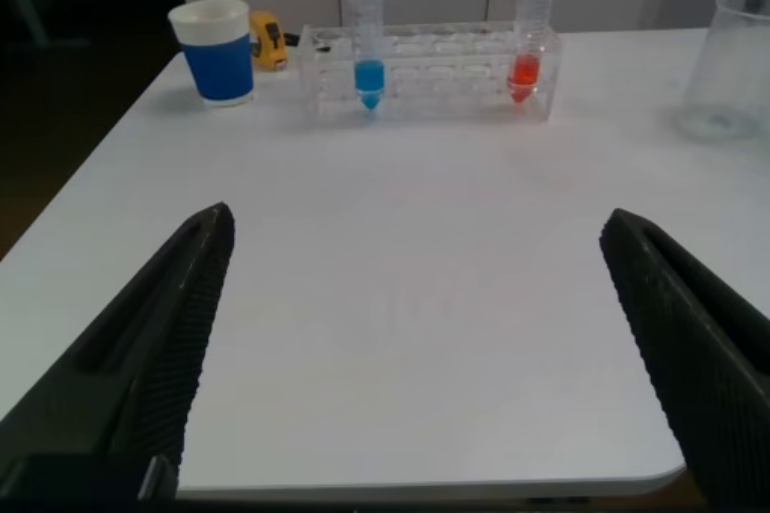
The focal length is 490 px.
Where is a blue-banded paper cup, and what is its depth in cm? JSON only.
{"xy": [210, 21], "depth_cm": 45.5}
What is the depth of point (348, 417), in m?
0.239
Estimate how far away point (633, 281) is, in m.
0.100
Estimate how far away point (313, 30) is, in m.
0.473
